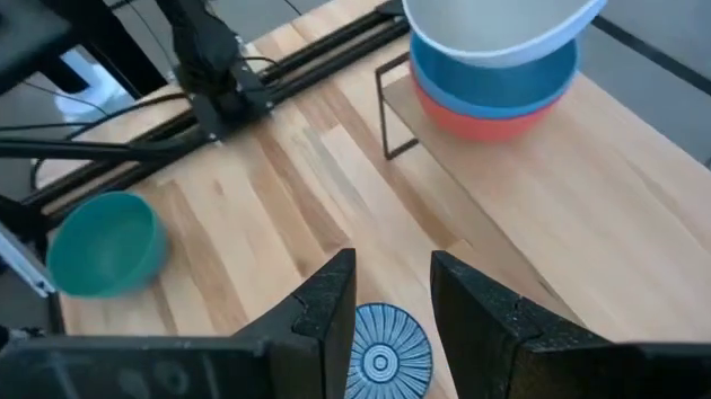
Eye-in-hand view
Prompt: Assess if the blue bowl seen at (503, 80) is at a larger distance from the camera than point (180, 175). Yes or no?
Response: No

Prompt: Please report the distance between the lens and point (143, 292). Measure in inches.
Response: 20.4 in, roughly.

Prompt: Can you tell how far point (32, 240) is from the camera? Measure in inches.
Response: About 22.4 in.

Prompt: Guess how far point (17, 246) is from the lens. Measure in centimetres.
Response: Somewhere near 52.4 cm.

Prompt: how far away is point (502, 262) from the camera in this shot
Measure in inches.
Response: Close to 18.9 in.

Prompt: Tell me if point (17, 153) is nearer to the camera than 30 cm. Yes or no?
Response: No

